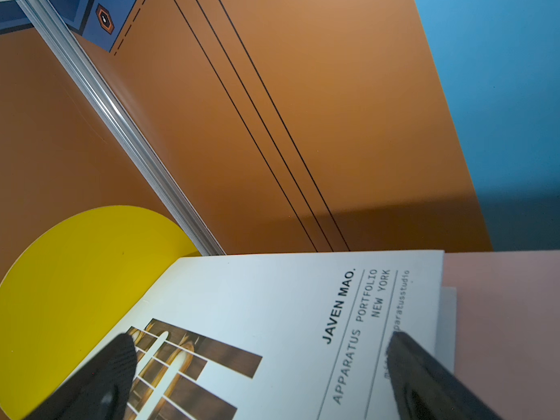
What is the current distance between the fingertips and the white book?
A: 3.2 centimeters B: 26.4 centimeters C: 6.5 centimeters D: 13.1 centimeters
C
